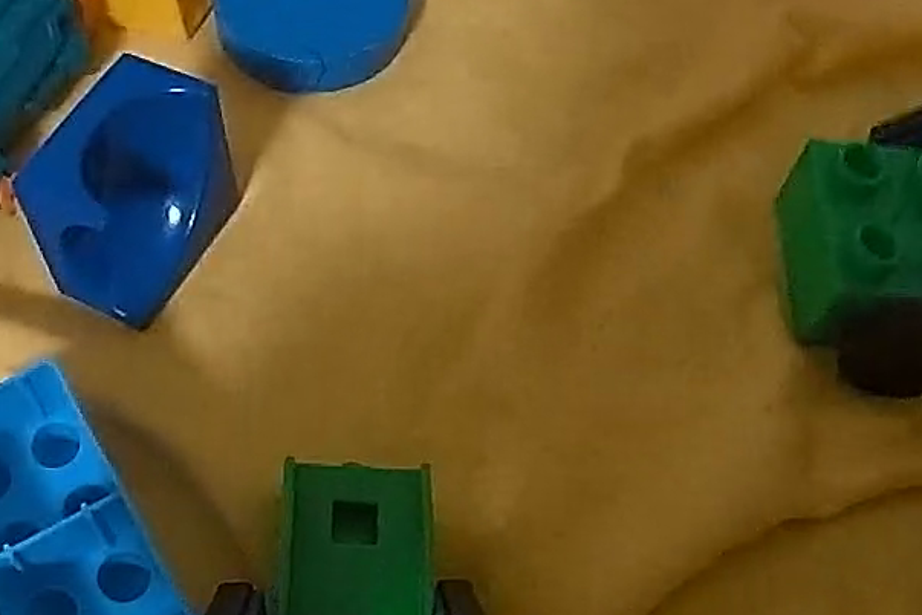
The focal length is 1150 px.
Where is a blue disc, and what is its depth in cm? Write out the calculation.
Position in the image: (312, 6)
Endpoints: (213, 17), (419, 0)
Size in pixels = sqrt((419 - 213)^2 + (17 - 0)^2) = 207 px
True size ≈ 3.9 cm
Distance from the camera = focal length * true size / size in pixels = 1150 * 3.9 / 207 = 21.7 cm
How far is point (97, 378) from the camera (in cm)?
18.1
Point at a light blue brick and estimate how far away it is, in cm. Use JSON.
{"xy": [49, 516], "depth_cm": 15.4}
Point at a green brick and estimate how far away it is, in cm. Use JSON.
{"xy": [875, 218], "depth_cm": 16.7}
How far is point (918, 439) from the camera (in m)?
0.171
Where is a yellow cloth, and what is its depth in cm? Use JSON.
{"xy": [500, 218], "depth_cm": 19.4}
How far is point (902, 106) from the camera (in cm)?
20.6
